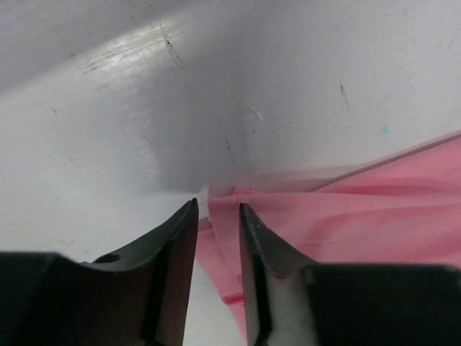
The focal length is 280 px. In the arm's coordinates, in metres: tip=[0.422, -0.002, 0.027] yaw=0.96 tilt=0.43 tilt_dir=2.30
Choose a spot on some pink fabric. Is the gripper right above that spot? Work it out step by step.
Pink fabric: at (394, 213)
Where the gripper would land: (216, 193)
Offset right in the image ≈ 0.114 m
Offset up in the image ≈ -0.018 m
Image right, in the arm's axes = (cos(yaw), sin(yaw)) = (cos(0.96), sin(0.96)) = (0.574, 0.819)
Image up, in the arm's axes = (-sin(yaw), cos(yaw)) = (-0.819, 0.574)
Move = offset right · image right + offset up · image up = 0.114 · (0.574, 0.819) + (-0.018) · (-0.819, 0.574) = (0.080, 0.083) m
New position = tip + move = (0.422, -0.002) + (0.080, 0.083) = (0.502, 0.081) m
Length of the move = √(0.080² + 0.083²) = 0.115 m
Lined up (within 0.02 m)? 0.115 ≥ 0.02, so no
